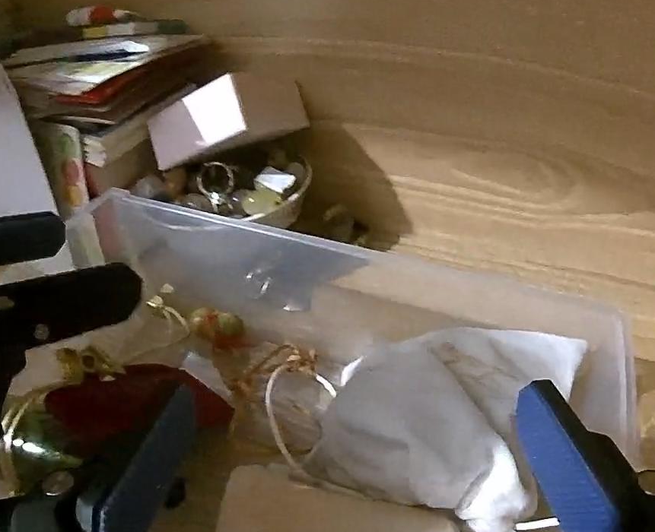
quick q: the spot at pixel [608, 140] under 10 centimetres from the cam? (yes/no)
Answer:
no
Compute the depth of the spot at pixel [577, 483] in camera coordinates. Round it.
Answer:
roughly 7 centimetres
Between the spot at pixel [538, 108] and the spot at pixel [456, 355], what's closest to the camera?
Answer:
the spot at pixel [456, 355]
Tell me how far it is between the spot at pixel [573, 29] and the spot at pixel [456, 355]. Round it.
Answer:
roughly 19 centimetres
